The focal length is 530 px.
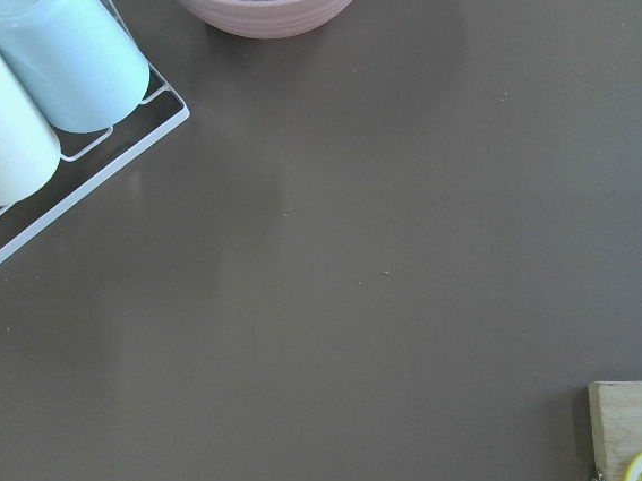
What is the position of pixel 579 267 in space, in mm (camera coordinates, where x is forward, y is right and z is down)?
(403, 198, 21)

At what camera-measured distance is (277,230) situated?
1.341 feet

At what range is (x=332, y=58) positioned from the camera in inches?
17.43

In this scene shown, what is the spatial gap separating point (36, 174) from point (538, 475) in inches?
15.37

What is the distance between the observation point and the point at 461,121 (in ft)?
1.41

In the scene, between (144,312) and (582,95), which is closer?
(144,312)

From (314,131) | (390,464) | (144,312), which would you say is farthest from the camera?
(314,131)

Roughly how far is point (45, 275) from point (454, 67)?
0.37 m

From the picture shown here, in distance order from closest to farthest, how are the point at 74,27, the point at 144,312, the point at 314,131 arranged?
the point at 74,27 → the point at 144,312 → the point at 314,131

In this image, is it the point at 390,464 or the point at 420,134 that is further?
the point at 420,134

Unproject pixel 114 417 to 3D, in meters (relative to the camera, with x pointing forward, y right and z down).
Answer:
(0.376, -0.148, 0.127)

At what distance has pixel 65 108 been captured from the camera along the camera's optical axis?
1.042ft

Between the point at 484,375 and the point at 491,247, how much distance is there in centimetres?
9.7

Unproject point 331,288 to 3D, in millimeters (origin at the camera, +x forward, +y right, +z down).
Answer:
(398, 8, 36)

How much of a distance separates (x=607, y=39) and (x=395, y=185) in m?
0.23

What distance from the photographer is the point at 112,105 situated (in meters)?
0.33

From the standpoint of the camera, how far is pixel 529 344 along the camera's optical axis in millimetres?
390

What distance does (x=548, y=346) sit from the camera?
1.277ft

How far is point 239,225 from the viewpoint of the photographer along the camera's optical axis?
40.9cm

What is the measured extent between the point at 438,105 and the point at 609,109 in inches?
5.57

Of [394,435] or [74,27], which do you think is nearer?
[74,27]

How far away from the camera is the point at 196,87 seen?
1.431 feet

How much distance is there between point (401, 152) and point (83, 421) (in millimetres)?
312
